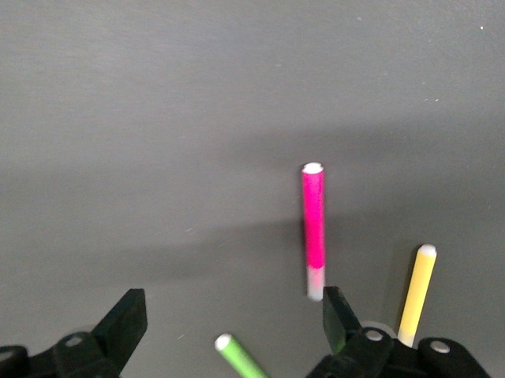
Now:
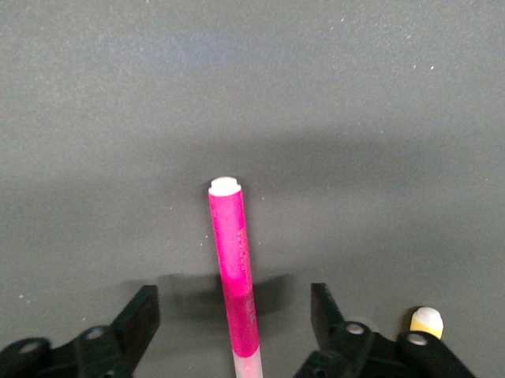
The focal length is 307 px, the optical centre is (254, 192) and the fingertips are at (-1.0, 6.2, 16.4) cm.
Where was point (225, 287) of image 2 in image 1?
[306, 230]
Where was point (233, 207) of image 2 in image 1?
[317, 180]
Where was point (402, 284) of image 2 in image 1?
[412, 230]
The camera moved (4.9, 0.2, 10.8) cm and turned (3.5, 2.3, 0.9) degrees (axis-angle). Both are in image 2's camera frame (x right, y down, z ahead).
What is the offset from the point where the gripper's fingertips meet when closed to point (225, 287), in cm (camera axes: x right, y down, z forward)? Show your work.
Match in image 1: (306, 230)
Lens distortion: small
Without the rotation = (306, 230) rotated by (-3.5, -2.3, -0.9) degrees = (295, 248)
Shift in x = 295 - 225 = 70 px
Pixels from centre = 295 - 254 = 41 px
Depth = (focal length · move right - pixels from centre · move ahead) / shift = (307 · 4.9 - 41 · 10.8) / 70 = (1504.3 - 442.8) / 70 = 1061.5 / 70 = 15.2 cm
Right of the camera = (x - centre x) · depth / focal length = (225 - 254) · 15.2 / 307 = -1.4 cm
Down from the camera = (y - centre y) · depth / focal length = (287 - 192) · 15.2 / 307 = 4.7 cm
From the fingertips = (right, down, depth) - fingertips = (-1.4, 4.7, 15.2) - (-1.0, 6.2, 16.4) = (-0.4, -1.5, -1.2) cm
Between the fingers? maybe
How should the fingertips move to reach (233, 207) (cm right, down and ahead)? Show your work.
Match in image 1: (317, 180)
Lens distortion: small
Without the rotation = (317, 180) rotated by (-3.5, -2.3, -0.9) degrees = (304, 198)
Shift in x = 304 - 233 = 71 px
Pixels from centre = 304 - 254 = 50 px
Depth = (focal length · move right - pixels from centre · move ahead) / shift = (307 · 4.9 - 50 · 10.8) / 71 = (1504.3 - 540) / 71 = 964.3 / 71 = 13.6 cm
Right of the camera = (x - centre x) · depth / focal length = (233 - 254) · 13.6 / 307 = -0.9 cm
Down from the camera = (y - centre y) · depth / focal length = (207 - 192) · 13.6 / 307 = 0.7 cm
From the fingertips = (right, down, depth) - fingertips = (-0.9, 0.7, 13.6) - (-1.0, 6.2, 16.4) = (0.1, -5.5, -2.8) cm
Between the fingers? no
